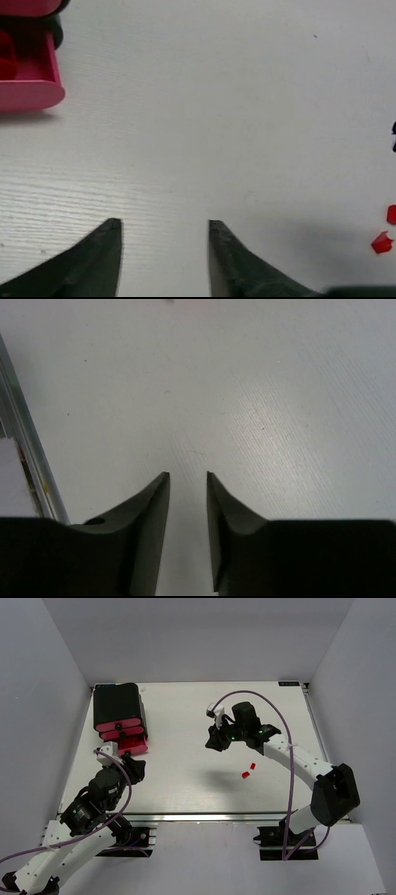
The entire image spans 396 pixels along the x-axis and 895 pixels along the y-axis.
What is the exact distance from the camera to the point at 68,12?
438mm

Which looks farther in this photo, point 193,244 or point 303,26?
point 303,26

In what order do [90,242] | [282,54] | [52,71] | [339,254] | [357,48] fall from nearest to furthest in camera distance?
[90,242] < [52,71] < [339,254] < [282,54] < [357,48]

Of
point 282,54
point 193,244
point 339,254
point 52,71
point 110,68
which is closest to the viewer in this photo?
point 52,71

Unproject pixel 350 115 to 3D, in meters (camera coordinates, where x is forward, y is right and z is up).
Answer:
(0.589, 0.228, 0.048)

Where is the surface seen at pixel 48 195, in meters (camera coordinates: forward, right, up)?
(0.347, -0.140, -0.043)

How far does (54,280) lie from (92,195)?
0.958ft

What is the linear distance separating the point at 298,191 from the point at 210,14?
0.27 meters

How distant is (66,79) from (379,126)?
470mm

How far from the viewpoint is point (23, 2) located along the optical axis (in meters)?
0.32

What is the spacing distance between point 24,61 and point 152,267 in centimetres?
23.8

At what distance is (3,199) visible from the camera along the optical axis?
12.87 inches

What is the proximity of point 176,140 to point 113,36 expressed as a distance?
0.470 ft

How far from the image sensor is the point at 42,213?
33.7 cm

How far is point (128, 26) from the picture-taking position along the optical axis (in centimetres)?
46.7

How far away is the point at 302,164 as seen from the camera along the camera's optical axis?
505 millimetres

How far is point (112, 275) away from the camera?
0.403 feet

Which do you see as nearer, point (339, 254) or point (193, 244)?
point (193, 244)

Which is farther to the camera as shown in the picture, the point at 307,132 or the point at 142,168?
the point at 307,132

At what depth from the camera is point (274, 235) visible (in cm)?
44.1

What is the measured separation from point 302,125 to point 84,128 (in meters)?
0.30

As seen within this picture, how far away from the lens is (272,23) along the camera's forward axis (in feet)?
1.94

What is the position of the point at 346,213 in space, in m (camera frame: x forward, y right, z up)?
(0.505, 0.195, -0.086)
